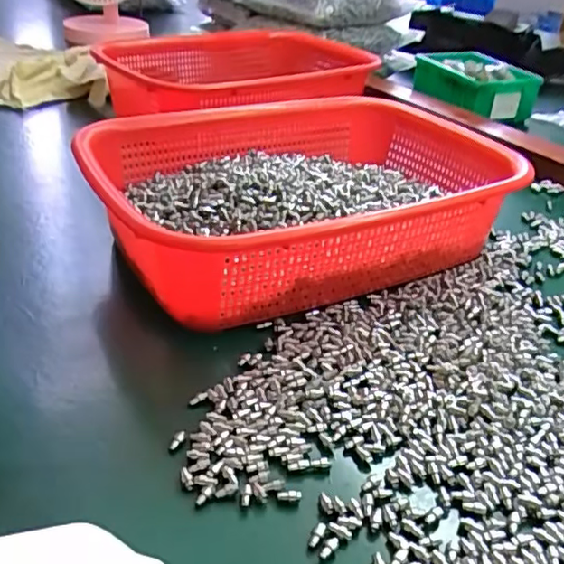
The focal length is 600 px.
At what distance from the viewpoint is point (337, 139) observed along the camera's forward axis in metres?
0.54

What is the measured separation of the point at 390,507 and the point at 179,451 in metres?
0.10

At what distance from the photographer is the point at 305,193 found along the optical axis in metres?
0.41

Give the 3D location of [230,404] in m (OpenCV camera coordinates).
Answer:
(-0.025, 0.061, 0.299)

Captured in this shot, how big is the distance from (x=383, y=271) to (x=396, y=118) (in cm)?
19.2

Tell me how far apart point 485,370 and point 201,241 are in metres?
0.17

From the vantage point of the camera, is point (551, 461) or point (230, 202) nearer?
point (551, 461)

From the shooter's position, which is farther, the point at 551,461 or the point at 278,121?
the point at 278,121

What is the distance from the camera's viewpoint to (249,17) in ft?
2.94

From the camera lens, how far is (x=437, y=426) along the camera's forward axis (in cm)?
29.4

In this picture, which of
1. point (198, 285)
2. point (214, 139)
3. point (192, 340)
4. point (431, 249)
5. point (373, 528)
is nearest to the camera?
point (373, 528)

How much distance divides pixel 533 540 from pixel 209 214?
25.7cm

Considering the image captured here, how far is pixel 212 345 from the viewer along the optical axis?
345 mm

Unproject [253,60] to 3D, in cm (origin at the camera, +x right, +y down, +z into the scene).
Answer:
(-3.5, -27.1, 73.6)

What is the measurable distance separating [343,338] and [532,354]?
10.9 cm

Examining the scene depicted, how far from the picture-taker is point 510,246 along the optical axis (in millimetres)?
461

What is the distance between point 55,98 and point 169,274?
0.50m

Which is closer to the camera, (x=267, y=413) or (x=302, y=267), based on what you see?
(x=267, y=413)

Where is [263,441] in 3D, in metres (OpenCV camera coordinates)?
(-0.009, 0.074, 0.280)

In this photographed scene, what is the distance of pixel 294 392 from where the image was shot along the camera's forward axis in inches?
12.01

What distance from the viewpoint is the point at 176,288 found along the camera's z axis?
1.052ft

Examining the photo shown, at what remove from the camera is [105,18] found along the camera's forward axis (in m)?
1.00

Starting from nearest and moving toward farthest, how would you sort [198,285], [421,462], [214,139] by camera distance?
[421,462]
[198,285]
[214,139]
